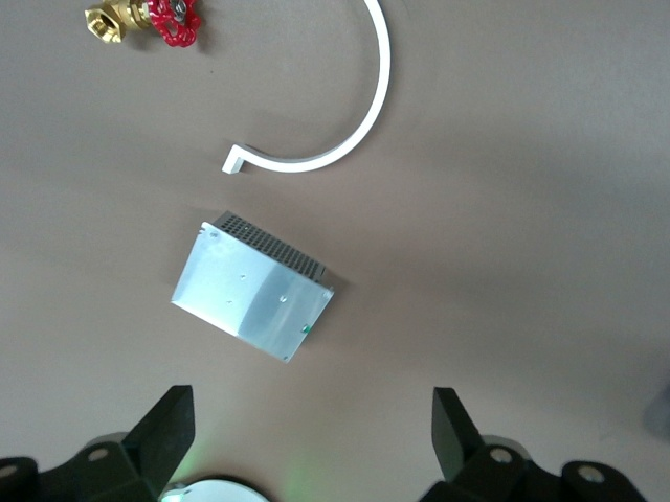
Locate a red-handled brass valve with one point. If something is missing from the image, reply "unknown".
(147, 21)

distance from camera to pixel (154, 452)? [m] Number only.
0.119

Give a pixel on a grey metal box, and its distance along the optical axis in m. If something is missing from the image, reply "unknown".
(251, 300), 0.379 m

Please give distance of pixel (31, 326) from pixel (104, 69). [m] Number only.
0.326

